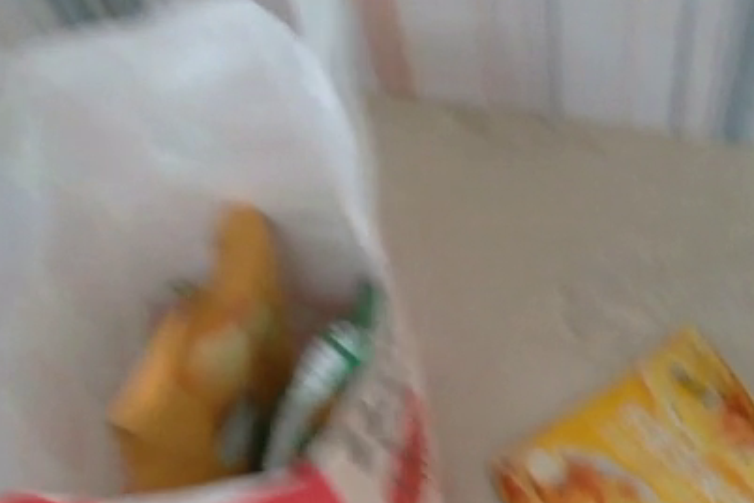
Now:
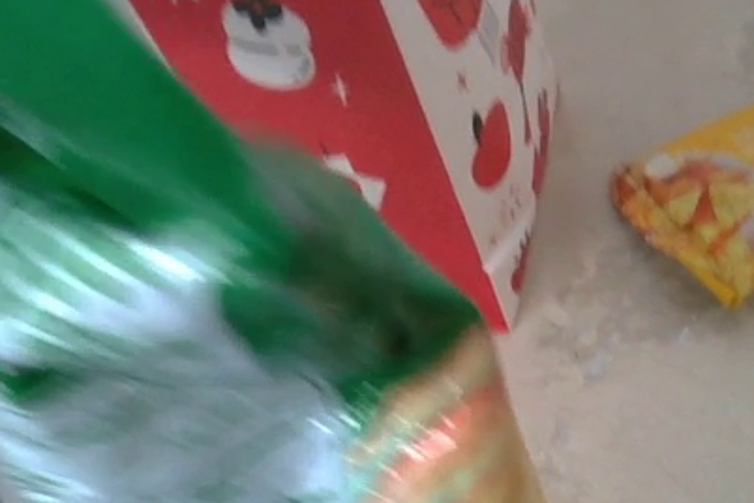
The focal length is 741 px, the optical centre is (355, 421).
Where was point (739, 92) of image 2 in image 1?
[581, 365]
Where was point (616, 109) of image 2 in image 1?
[466, 377]
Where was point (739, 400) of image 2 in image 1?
out of view
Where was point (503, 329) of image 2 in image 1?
out of view
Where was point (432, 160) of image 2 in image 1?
out of view
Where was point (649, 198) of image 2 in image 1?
out of view
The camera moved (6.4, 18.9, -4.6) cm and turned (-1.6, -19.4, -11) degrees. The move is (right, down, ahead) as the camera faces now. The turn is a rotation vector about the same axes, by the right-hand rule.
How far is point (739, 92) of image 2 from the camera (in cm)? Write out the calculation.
Match in image 1: (581, 365)
Lens distortion: small
With the camera's turn undone = (581, 365) rotated by (1.6, 19.4, 11) degrees = (910, 411)
Parallax in y = 411 − 92 = 319 px
Pixels from centre = 411 − 421 = -10 px
Depth = (focal length × move down − pixels from centre × move ahead) ÷ parallax = (741 × 18.9 − (-10) × (-4.6)) ÷ 319 = (14004.9 − 46) ÷ 319 = 13958.9 ÷ 319 = 43.8 cm
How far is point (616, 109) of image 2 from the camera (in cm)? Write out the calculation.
Match in image 1: (466, 377)
Lens distortion: small
With the camera's turn undone = (466, 377) rotated by (1.6, 19.4, 11) degrees = (756, 400)
Parallax in y = 400 − 109 = 291 px
Pixels from centre = 400 − 421 = -21 px
Depth = (focal length × move down − pixels from centre × move ahead) ÷ parallax = (741 × 18.9 − (-21) × (-4.6)) ÷ 291 = (14004.9 − 96.6) ÷ 291 = 13908.3 ÷ 291 = 47.8 cm
